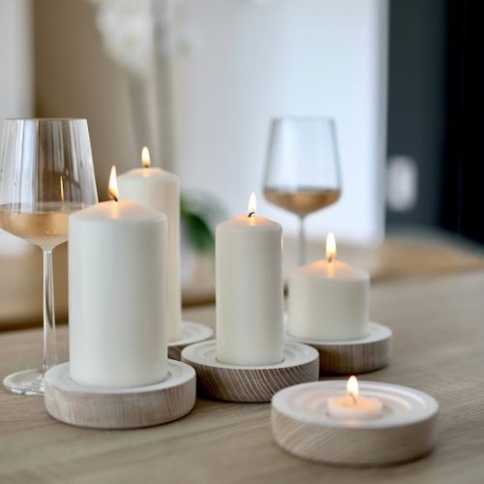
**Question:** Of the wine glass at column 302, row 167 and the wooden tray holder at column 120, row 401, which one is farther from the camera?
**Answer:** The wine glass.

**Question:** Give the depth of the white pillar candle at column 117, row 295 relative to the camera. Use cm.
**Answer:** Approximately 98.8 cm.

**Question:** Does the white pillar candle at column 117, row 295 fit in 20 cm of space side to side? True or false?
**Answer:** True.

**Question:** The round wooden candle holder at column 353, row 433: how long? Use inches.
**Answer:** Approximately 4.3 in.

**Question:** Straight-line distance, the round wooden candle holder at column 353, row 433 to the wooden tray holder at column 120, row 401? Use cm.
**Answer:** Approximately 17.3 cm.

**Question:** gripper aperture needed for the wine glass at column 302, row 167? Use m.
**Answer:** Approximately 0.074 m.

